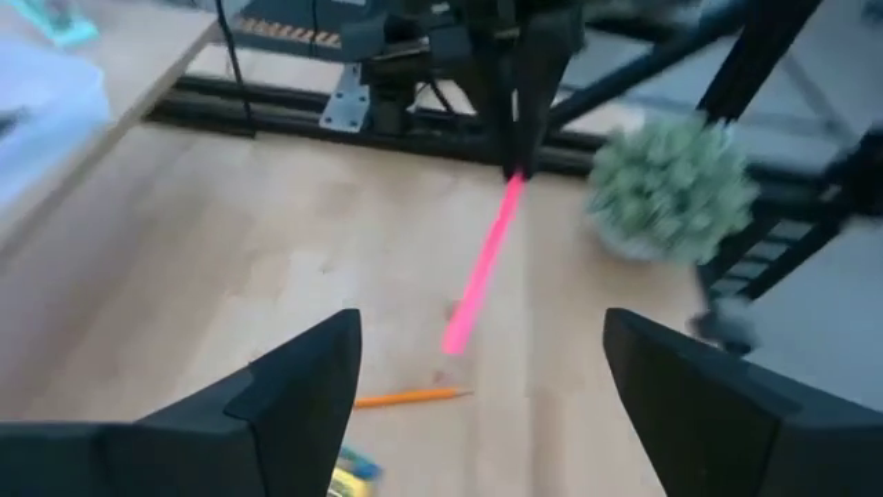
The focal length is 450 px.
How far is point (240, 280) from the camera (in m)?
0.416
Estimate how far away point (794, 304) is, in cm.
154.3
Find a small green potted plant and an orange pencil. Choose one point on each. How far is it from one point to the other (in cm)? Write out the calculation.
Small green potted plant: pixel (672, 192), depth ≈ 38.7 cm
Orange pencil: pixel (421, 395), depth ≈ 36.3 cm
Gap across the image ≈ 27.5 cm
Depth gap = 38.7 - 36.3 = 2.4 cm
Straight-line distance = sqrt(gap across the image^2 + depth gap^2) = sqrt(27.5^2 + 2.4^2) = 27.6 cm
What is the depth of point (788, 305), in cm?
153.6
